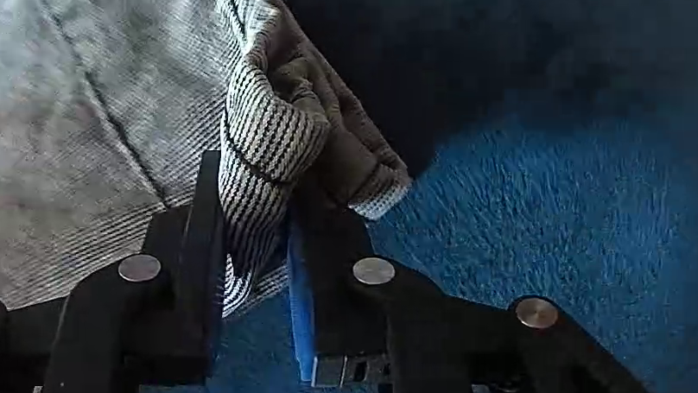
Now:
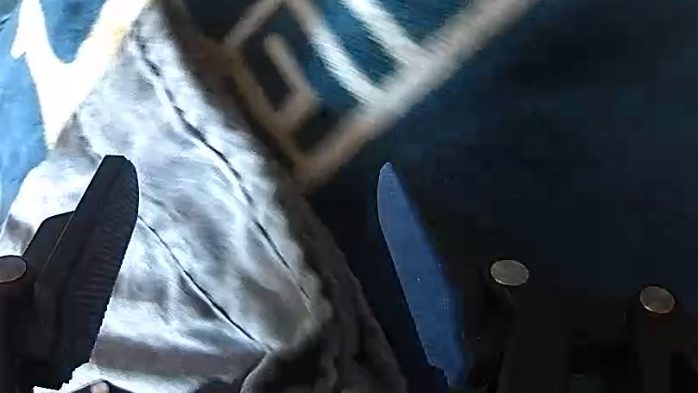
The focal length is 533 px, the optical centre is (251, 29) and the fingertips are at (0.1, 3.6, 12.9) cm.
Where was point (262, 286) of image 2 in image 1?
[188, 72]
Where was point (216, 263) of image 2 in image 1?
[134, 56]
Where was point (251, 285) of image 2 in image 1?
[175, 75]
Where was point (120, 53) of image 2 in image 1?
out of view
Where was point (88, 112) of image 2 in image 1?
out of view
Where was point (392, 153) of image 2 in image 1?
out of view
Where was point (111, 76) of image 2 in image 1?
out of view
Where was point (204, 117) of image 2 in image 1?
out of view
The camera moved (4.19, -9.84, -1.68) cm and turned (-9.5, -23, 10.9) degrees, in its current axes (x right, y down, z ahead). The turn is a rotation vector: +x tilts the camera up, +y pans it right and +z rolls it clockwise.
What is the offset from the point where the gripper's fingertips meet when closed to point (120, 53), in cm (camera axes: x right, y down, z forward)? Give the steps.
Match in image 1: out of view, so can't triangulate
Depth by eye ≈ 18.7 cm
Right of the camera = (x - centre x) · depth / focal length = (120 - 251) · 18.7 / 533 = -4.6 cm
Down from the camera = (y - centre y) · depth / focal length = (53 - 29) · 18.7 / 533 = 0.8 cm
Offset = (right, down, depth) - fingertips = (-4.6, 0.8, 18.7) - (0.1, 3.6, 12.9) = (-4.7, -2.8, 5.8) cm
Would the fingertips close on that exact spot? no
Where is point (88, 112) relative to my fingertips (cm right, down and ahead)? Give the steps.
Match in image 1: out of view, so can't triangulate
Depth by eye ≈ 19.8 cm
Right of the camera ≈ -6.3 cm
Down from the camera ≈ 3.2 cm
Offset = (right, down, depth) - fingertips = (-6.3, 3.2, 19.8) - (0.1, 3.6, 12.9) = (-6.4, -0.4, 6.9) cm
Would the fingertips close on that exact spot? no
